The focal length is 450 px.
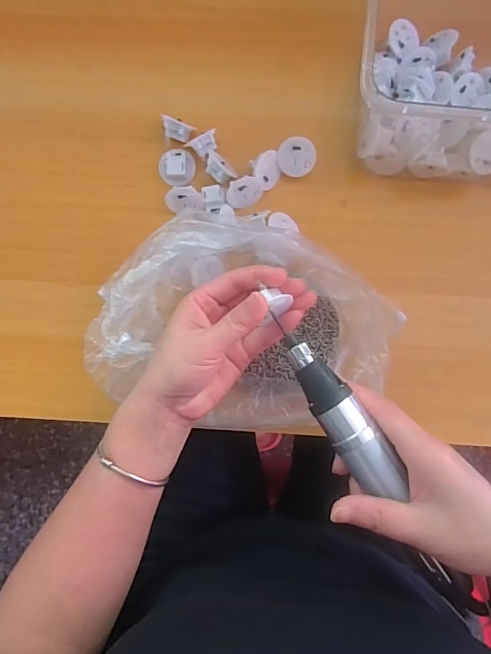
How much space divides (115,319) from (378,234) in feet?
0.794

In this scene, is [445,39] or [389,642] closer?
[389,642]

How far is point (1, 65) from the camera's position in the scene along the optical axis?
42.7cm

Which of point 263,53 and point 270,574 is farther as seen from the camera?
point 263,53

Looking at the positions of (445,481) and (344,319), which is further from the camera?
(344,319)

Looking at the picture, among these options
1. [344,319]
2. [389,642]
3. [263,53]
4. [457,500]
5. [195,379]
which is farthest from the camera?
[263,53]

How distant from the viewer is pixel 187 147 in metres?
0.403

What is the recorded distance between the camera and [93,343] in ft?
1.164

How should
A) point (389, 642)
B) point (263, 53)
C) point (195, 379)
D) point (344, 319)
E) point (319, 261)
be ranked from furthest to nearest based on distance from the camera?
1. point (263, 53)
2. point (344, 319)
3. point (319, 261)
4. point (195, 379)
5. point (389, 642)

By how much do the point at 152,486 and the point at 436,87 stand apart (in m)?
0.402

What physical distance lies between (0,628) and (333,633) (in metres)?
0.226

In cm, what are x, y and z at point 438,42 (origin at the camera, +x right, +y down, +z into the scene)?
(17.3, -25.4, 40.3)

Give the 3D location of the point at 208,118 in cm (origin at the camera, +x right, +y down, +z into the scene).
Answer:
(-3.5, -20.0, 43.3)

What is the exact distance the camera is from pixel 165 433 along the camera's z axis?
0.319 meters

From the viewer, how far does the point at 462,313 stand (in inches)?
15.74

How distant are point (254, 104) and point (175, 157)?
0.098 metres

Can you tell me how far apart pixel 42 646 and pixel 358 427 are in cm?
25.2

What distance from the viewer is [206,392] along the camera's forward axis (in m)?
0.322

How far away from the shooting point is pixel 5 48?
0.430 m

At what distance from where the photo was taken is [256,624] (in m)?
0.232

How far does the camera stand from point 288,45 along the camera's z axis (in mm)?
431

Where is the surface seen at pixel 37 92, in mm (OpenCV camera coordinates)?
(-196, -221, 427)

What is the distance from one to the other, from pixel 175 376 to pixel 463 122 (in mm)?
327
